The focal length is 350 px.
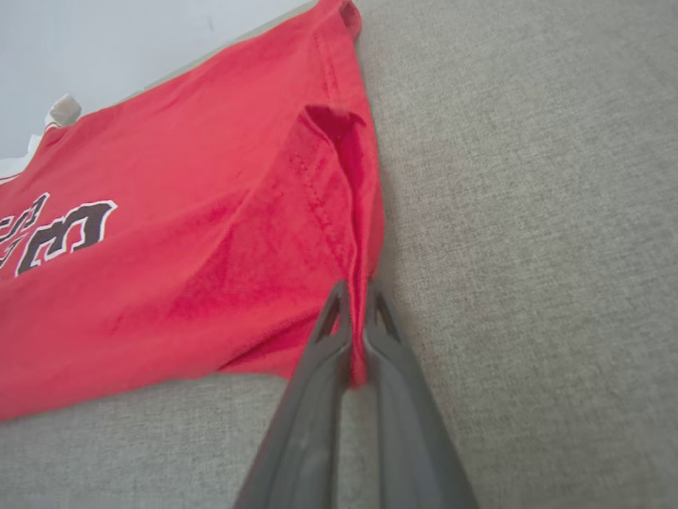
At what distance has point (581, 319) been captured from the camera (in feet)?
0.285

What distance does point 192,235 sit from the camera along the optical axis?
161 millimetres

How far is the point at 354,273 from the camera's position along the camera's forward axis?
11.2 cm

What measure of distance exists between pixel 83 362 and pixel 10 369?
0.172 ft

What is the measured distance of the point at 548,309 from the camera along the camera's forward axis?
0.091m

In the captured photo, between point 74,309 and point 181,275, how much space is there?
64 mm

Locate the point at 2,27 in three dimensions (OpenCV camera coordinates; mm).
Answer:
(-462, -311, 503)

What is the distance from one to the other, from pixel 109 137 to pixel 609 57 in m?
0.300

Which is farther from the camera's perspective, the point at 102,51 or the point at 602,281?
the point at 102,51

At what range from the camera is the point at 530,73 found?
0.457ft

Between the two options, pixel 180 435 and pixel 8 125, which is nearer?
pixel 180 435

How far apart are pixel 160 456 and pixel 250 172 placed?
123 millimetres

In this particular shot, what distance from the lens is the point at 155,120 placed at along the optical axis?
0.818 feet

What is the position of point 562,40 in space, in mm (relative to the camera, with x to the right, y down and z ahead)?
(96, -92, 144)

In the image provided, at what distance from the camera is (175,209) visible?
17.6 cm

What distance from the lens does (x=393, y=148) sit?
0.146 metres

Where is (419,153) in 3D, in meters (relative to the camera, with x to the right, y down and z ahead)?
(0.032, -0.040, 0.139)

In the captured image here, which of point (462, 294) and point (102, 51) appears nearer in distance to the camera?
point (462, 294)

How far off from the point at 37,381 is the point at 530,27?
0.907ft

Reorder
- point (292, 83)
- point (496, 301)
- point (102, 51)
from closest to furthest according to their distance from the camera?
1. point (496, 301)
2. point (292, 83)
3. point (102, 51)

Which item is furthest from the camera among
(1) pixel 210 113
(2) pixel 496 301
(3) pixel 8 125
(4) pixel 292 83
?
(3) pixel 8 125

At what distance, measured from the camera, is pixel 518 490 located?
7.6 cm
